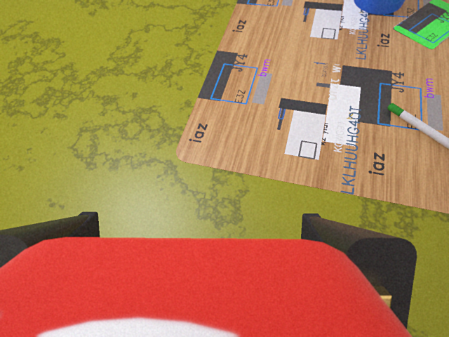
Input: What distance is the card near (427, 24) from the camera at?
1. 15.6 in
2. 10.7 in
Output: 1
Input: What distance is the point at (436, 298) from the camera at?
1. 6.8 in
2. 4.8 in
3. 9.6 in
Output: 3
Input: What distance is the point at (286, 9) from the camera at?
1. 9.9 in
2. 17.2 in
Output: 2
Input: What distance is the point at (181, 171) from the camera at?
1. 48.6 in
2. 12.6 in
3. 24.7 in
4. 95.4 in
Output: 2
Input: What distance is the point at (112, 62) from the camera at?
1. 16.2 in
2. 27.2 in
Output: 1
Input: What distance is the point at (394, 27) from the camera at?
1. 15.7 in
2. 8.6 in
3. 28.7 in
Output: 1
